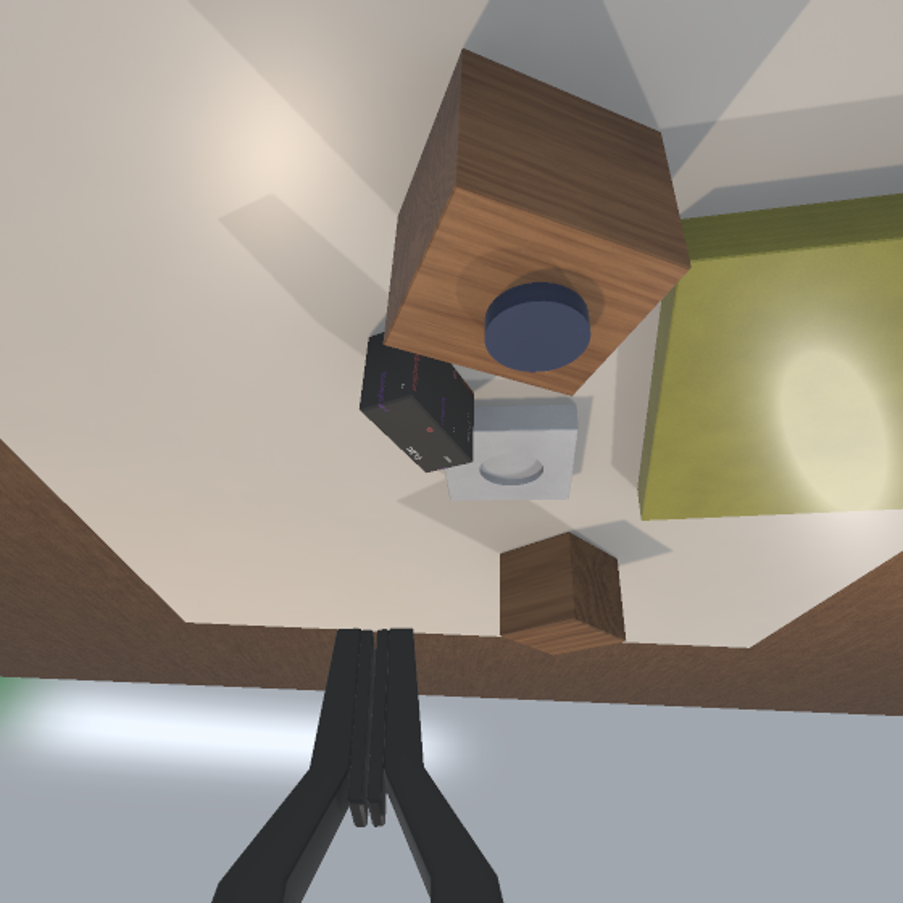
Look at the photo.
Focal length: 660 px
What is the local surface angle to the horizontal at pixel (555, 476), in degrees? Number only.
0
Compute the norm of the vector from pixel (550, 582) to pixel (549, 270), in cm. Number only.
28.2
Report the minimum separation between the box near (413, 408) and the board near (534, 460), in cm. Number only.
0.4
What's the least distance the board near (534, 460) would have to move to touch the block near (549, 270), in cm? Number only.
8.1
